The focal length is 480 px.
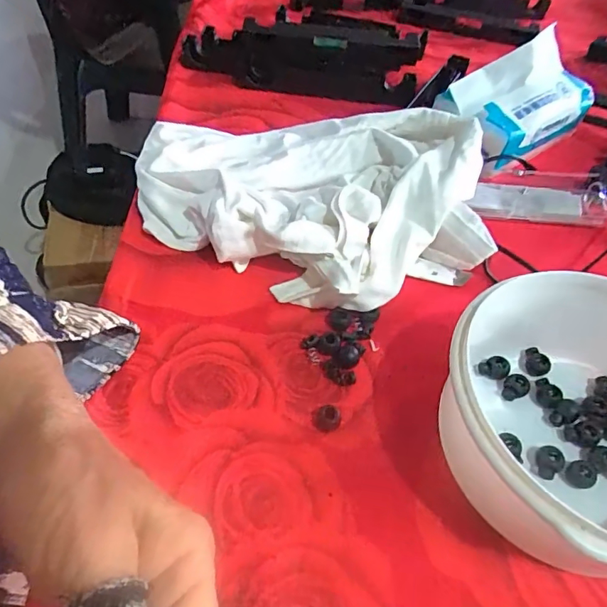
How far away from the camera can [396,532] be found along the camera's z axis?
264mm

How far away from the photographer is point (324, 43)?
0.535 metres

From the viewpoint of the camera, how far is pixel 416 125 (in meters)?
0.439

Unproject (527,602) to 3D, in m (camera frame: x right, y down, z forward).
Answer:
(0.115, 0.153, 0.248)

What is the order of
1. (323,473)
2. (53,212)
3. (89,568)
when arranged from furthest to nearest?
(53,212)
(323,473)
(89,568)

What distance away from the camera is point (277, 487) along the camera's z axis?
273 millimetres

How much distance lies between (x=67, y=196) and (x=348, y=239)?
0.651m

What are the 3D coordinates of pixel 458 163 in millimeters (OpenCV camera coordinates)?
(126, -114, 392)

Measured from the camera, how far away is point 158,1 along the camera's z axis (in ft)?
2.450

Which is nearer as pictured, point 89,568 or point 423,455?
point 89,568

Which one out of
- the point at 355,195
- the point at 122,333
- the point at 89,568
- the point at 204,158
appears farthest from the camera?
the point at 204,158

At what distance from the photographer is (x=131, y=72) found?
88.5 centimetres

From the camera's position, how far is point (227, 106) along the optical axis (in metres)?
0.515

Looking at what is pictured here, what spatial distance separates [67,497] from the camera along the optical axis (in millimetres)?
165

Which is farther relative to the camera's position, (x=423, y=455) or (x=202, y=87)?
(x=202, y=87)

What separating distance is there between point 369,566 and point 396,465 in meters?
0.059

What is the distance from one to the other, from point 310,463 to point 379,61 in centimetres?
45.0

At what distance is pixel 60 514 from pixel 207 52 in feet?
1.767

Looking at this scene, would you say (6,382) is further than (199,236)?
No

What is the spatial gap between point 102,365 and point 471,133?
337mm

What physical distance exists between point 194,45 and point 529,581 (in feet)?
1.939

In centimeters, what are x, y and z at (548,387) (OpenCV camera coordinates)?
(16.0, 5.5, 31.7)

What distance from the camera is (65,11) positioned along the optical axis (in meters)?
0.838
